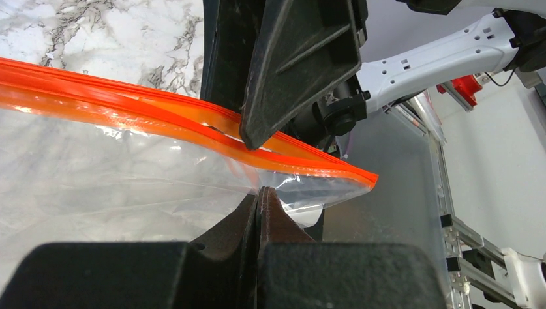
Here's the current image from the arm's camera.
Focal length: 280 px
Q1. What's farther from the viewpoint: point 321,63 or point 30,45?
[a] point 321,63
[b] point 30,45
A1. b

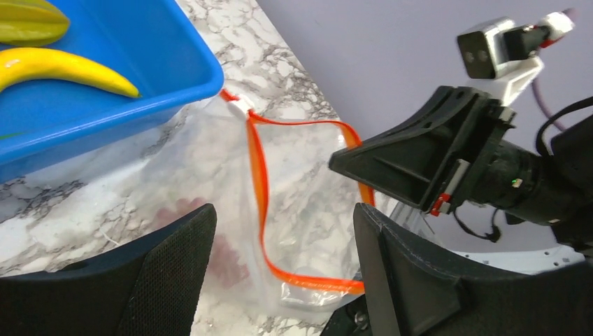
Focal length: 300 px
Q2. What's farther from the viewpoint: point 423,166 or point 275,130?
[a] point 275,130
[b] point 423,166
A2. a

